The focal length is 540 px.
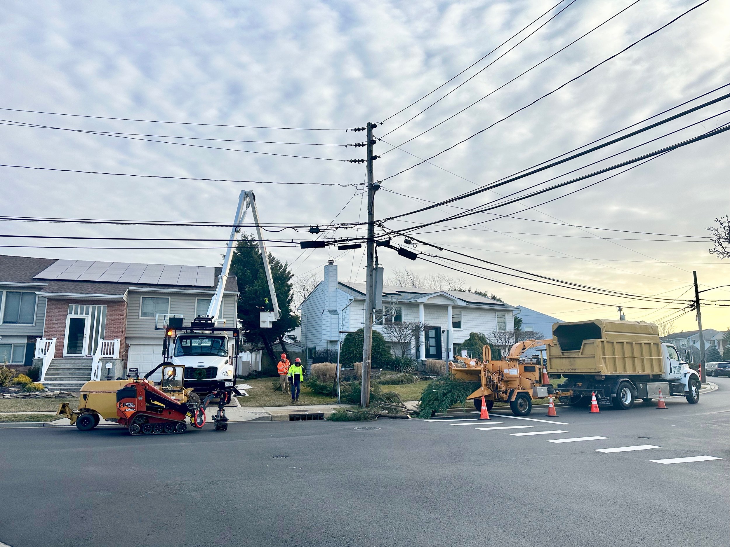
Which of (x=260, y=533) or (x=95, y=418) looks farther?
(x=95, y=418)

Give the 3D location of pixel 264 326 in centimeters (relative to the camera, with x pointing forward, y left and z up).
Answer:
(2397, 447, -235)

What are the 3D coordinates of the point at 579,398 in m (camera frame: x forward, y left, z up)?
(21.28, -8.51, -4.98)

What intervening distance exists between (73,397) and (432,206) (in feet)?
49.7

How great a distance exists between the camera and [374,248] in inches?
797

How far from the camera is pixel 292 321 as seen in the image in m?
38.2

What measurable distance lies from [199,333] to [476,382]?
10108 mm

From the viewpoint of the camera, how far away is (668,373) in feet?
73.5

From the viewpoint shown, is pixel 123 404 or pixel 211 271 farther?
pixel 211 271

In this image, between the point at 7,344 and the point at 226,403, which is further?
the point at 7,344

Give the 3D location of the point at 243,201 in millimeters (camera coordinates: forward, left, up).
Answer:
(24734, 5588, 3316)

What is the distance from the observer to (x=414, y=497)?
6.98 m

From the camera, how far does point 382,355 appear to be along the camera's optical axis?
3003cm

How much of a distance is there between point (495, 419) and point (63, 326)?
20423 millimetres

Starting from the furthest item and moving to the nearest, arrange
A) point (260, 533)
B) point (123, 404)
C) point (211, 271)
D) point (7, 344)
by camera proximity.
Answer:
point (211, 271) → point (7, 344) → point (123, 404) → point (260, 533)

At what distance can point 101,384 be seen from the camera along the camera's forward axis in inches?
524

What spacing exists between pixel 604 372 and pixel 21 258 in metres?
30.9

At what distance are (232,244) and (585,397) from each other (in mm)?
16229

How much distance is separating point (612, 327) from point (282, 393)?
13.3 metres

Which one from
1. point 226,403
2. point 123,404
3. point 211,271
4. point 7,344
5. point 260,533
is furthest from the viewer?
point 211,271

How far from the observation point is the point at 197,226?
1945 cm

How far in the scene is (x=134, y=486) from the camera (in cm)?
744

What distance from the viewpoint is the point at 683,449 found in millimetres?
11016
